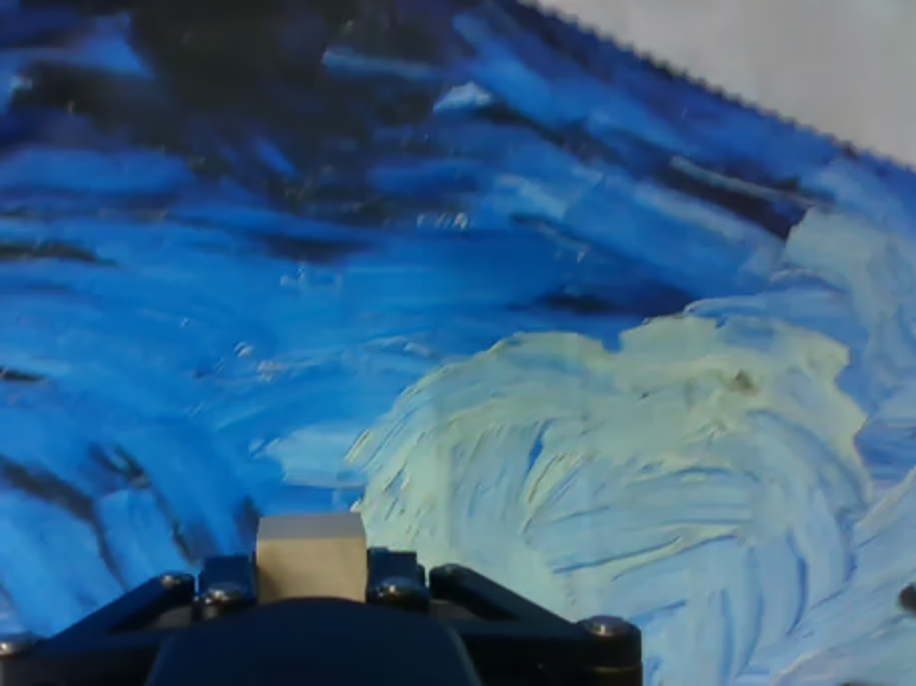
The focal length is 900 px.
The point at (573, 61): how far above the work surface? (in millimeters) 0
